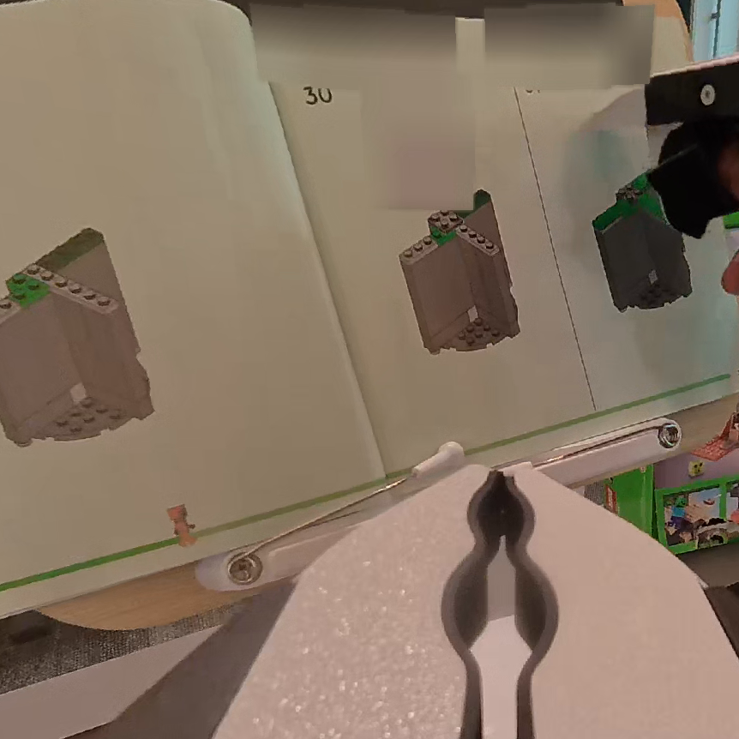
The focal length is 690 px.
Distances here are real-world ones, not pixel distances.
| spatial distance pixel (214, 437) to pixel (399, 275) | 9.5 cm |
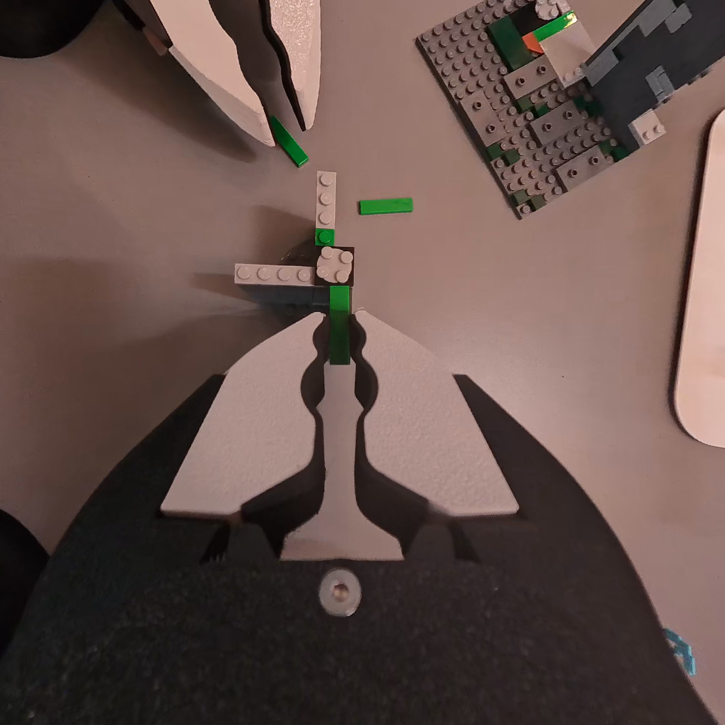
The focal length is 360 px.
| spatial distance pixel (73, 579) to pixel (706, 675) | 36.4 cm |
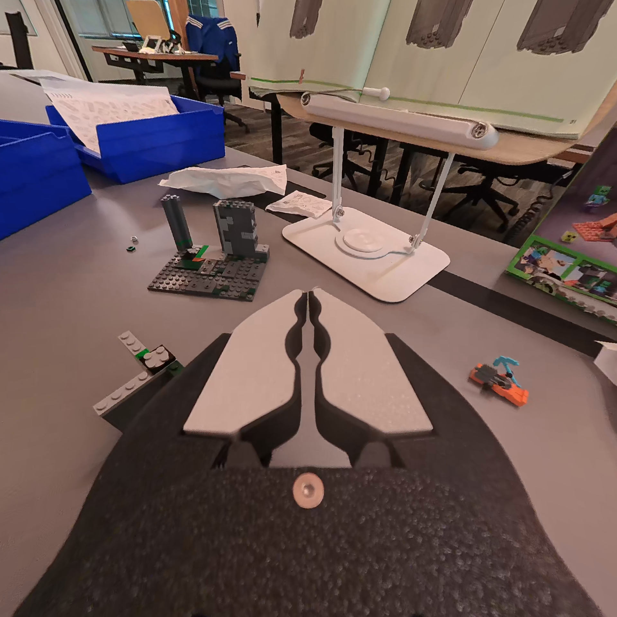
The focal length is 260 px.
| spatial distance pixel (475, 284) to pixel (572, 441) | 19.8 cm |
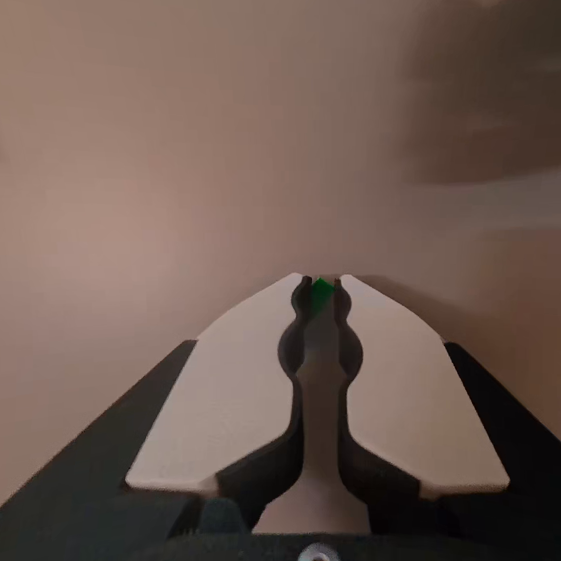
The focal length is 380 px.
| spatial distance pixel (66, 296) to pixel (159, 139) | 7.2 cm |
